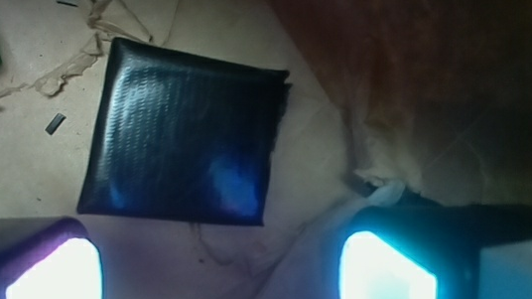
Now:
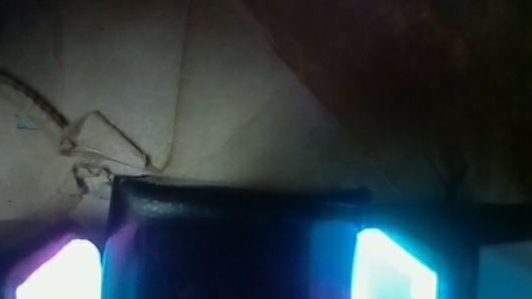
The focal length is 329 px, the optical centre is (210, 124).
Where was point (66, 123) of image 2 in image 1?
[95, 1]
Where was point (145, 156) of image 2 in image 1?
[149, 35]
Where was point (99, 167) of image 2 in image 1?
[115, 36]
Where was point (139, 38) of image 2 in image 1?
out of view
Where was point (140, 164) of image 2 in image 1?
[145, 39]
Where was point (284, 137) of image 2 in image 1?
[250, 40]
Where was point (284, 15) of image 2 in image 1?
out of view
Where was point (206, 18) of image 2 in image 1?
out of view
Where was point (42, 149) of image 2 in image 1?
[73, 18]
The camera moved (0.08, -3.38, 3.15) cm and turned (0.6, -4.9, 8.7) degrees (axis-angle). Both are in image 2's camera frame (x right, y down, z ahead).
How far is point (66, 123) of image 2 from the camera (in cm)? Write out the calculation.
In image 1: (95, 1)
Lens distortion: small
Corrected for the turn = (95, 1) rotated by (-0.6, 4.9, -8.7) degrees = (110, 24)
Parallax in y = 24 - 123 = -99 px
Pixels from centre = 24 - 124 = -100 px
Depth = (focal length · move down - pixels from centre · move ahead) / parallax = (329 · (-3.38) - (-100) · 3.15) / (-99) = (-1112.02 - (-315)) / (-99) = -797.02 / (-99) = 8.1 cm
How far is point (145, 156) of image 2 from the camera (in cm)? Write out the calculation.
In image 1: (149, 35)
Lens distortion: small
Corrected for the turn = (149, 35) rotated by (-0.6, 4.9, -8.7) degrees = (166, 48)
Parallax in y = 48 - 156 = -108 px
Pixels from centre = 48 - 124 = -76 px
Depth = (focal length · move down - pixels from centre · move ahead) / parallax = (329 · (-3.38) - (-76) · 3.15) / (-108) = (-1112.02 - (-239.4)) / (-108) = -872.62 / (-108) = 8.1 cm
